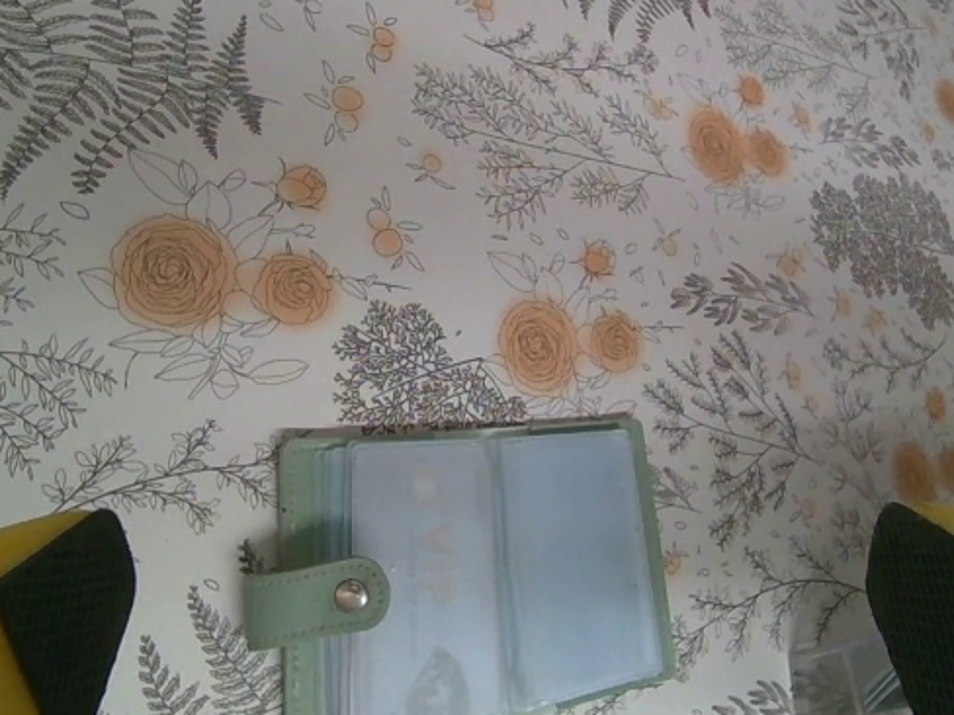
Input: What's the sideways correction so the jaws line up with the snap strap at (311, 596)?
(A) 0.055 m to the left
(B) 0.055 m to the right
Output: A
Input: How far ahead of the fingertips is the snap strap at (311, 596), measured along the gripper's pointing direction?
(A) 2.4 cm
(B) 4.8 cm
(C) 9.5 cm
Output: C
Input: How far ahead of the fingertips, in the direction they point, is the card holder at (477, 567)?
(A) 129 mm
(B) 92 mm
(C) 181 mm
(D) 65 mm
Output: A
